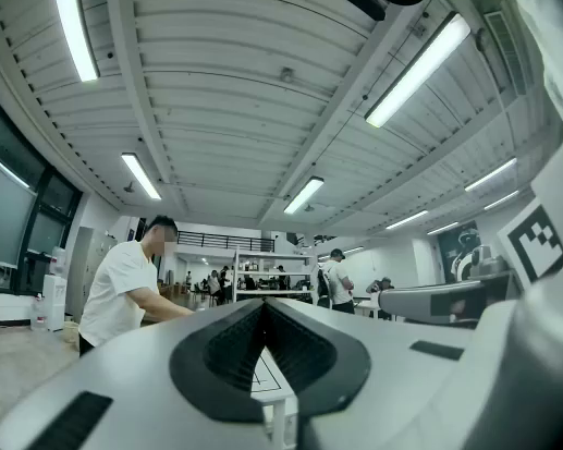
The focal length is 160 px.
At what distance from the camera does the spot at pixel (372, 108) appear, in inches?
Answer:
46 in
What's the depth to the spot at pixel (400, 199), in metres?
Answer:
3.50 m
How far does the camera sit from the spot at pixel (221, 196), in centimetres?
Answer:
323 cm
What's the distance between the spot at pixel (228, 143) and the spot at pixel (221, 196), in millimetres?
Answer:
1523 mm
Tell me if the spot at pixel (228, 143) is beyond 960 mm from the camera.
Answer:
yes
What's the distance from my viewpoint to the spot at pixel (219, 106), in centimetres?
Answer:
138 cm
